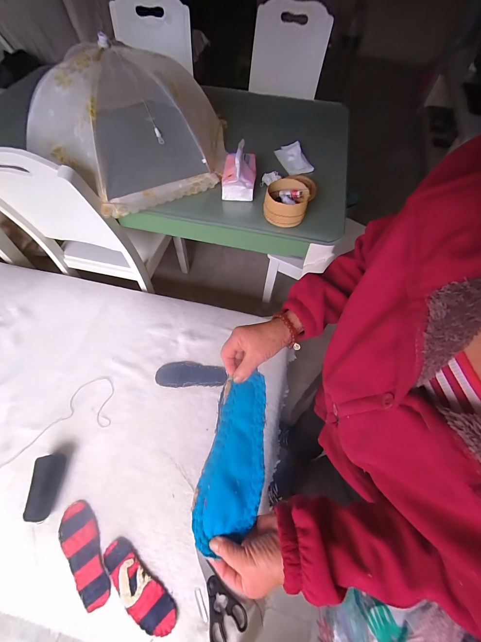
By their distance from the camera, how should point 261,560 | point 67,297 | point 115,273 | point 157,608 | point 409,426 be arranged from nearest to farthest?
point 409,426
point 261,560
point 157,608
point 67,297
point 115,273

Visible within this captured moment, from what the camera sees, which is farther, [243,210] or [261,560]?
[243,210]

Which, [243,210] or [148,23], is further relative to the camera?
[148,23]

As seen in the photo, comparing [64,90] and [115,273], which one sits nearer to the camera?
[64,90]

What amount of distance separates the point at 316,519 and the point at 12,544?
788 mm

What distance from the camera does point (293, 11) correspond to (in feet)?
4.68

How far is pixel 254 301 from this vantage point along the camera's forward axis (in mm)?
1567

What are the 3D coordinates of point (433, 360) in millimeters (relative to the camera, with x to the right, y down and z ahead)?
(149, 30, 211)

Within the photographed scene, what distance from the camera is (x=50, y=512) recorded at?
68.6 cm

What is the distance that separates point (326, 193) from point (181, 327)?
64.3 centimetres

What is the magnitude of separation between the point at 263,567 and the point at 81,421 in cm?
70.2

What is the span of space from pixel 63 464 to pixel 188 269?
1085 millimetres

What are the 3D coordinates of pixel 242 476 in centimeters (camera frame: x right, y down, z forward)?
(0.2, 20.9, 36.7)

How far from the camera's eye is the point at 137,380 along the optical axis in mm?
874

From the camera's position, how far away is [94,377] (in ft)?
2.87

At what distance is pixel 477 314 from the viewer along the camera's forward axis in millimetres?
188

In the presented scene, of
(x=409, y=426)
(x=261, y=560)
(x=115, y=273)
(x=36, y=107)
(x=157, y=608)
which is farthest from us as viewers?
(x=115, y=273)

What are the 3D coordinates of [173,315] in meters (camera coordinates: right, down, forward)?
(-0.247, -0.019, 1.002)

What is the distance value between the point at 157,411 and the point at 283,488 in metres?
0.58

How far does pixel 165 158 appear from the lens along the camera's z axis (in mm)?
913

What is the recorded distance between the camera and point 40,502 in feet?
2.26

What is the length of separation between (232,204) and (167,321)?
0.46 meters

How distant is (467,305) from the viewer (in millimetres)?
190
